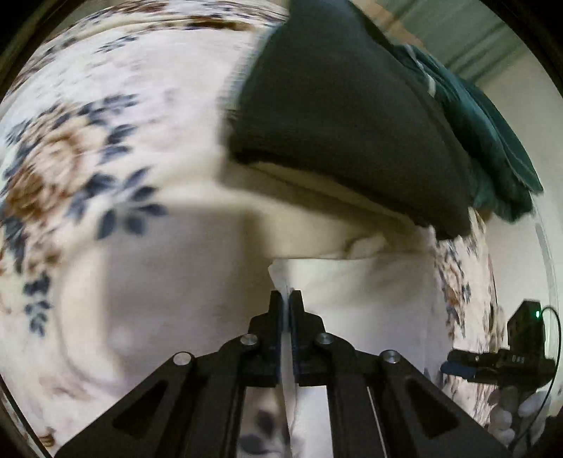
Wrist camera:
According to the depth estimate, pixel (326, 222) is 21.8 cm from the camera.
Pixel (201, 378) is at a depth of 5.8 cm.
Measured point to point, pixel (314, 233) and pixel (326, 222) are 2.0 cm apart.
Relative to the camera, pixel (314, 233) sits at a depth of 20.9 cm.
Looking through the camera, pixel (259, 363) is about 7.1 cm away.
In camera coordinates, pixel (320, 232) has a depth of 21.3 cm.
